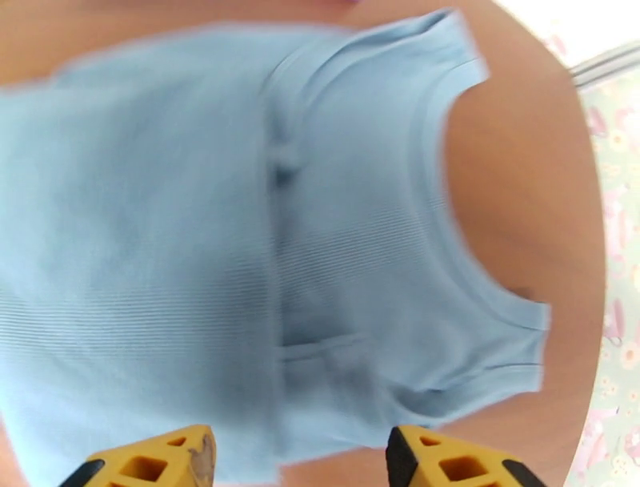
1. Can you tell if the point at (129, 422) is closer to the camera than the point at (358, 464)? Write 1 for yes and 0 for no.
1
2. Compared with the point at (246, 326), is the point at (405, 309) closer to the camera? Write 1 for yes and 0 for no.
0
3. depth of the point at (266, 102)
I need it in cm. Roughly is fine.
Around 16 cm
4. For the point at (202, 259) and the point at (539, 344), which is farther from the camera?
The point at (539, 344)
